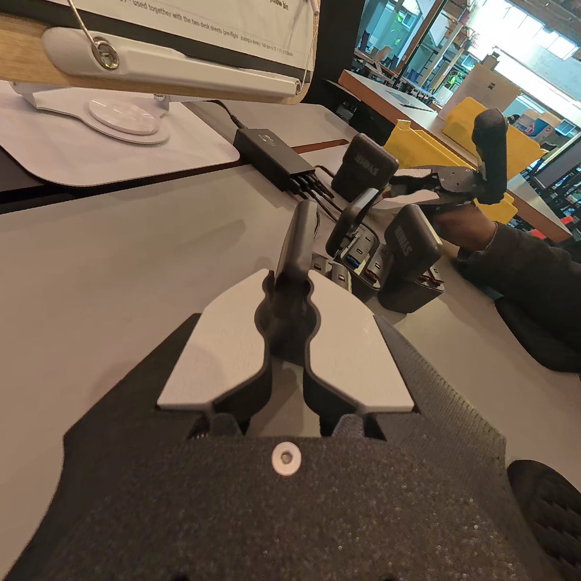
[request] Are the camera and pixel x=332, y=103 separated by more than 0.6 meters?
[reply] yes
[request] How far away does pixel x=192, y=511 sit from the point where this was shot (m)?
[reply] 0.042 meters
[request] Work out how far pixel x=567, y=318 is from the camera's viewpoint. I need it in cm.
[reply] 36.0 centimeters
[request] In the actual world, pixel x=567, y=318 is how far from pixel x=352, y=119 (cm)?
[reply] 82.6 centimeters
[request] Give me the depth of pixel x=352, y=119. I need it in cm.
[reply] 84.8 centimeters
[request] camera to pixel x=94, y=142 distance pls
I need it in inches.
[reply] 9.0 inches
